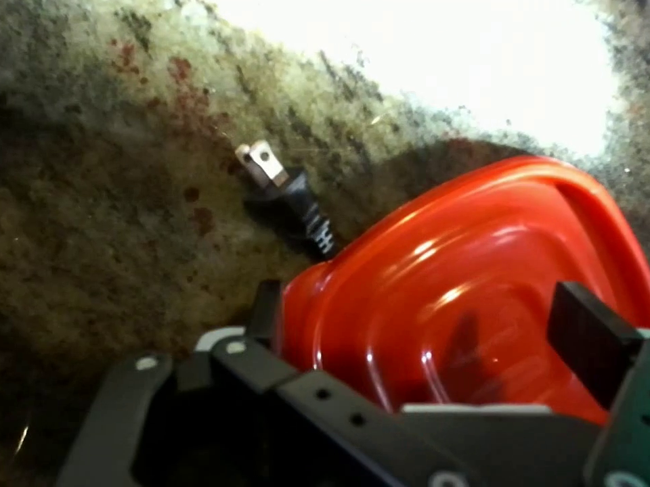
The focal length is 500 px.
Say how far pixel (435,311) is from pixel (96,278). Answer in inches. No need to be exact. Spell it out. Five inches
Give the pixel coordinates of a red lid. (480,270)
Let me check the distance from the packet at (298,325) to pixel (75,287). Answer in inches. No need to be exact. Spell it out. No packet in view
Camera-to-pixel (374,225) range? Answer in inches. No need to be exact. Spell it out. Eight inches
